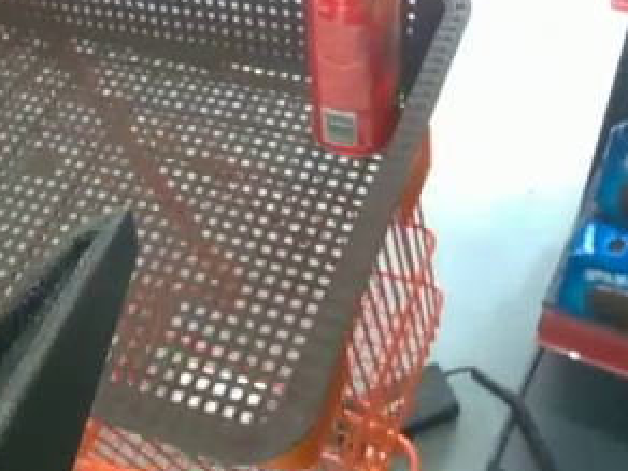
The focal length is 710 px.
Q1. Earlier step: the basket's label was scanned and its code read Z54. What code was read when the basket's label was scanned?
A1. The code read from the basket's label was Z54.

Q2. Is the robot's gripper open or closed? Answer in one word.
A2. Open

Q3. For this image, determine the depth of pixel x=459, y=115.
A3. Approximately 61.4 in.

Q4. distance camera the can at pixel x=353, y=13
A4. Approximately 15.3 in.

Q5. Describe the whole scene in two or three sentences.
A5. A dark gripper finger reaches in over a grey perforated basket, which holds a red cylindrical item near its upper right edge. Orange mesh or wire is visible below and beside the basket. To the right are a pale floor and some blue packages above a red strip.

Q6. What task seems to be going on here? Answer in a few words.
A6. Handling groceries at a shopping cart

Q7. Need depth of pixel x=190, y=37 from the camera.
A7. Approximately 22.3 in.

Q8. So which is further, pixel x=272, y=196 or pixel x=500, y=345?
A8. Pixel x=500, y=345.

